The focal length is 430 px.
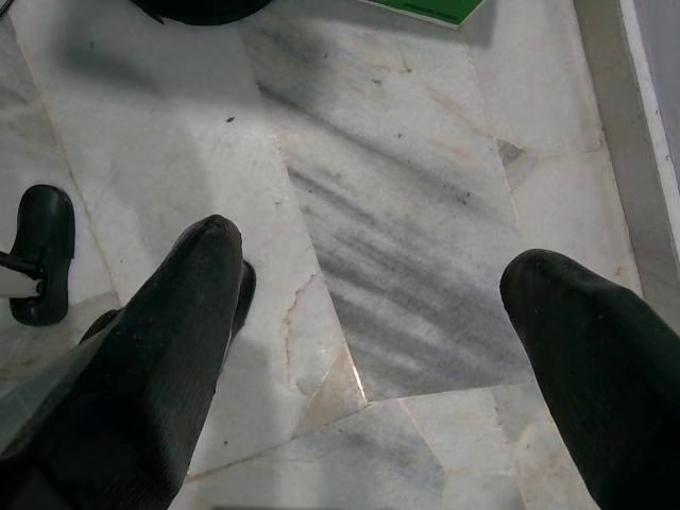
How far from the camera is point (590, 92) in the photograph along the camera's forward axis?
2.135 feet

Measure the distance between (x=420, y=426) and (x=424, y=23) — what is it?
599 mm

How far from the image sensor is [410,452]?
25.90 inches

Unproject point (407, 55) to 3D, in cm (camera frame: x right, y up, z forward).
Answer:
(9.4, 28.3, 62.2)

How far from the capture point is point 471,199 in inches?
25.53

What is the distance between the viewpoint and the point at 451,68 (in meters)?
0.629

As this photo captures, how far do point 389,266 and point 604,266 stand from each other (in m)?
0.344

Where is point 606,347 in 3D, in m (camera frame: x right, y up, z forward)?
(0.042, -0.015, 0.068)

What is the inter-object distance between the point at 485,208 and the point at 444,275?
0.389 feet

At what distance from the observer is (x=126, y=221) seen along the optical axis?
59.1cm

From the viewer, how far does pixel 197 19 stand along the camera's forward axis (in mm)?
575

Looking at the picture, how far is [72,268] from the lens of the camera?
0.587 metres

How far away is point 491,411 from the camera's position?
0.669 metres

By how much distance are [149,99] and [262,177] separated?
18.5cm

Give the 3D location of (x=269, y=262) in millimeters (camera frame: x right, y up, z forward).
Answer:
(-105, -17, 619)

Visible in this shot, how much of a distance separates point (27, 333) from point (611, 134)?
34.97 inches

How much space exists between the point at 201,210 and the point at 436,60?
1.321ft

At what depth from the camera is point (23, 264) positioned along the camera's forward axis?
0.528m
